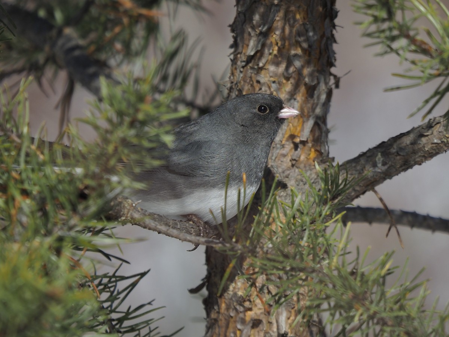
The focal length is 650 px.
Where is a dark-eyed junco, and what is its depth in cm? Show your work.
Pixel: (214, 158)
Opposite edges: (151, 212), (282, 100)
Size in pixels = √((282 - 151)² + (212 - 100)²) = 172 px
Physical size ≈ 8.3 cm
Depth = focal length × physical size / size in pixels = 650 × 8.3 / 172 = 31.4 cm
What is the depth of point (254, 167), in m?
0.310
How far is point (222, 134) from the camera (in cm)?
32.7
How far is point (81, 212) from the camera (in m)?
0.191
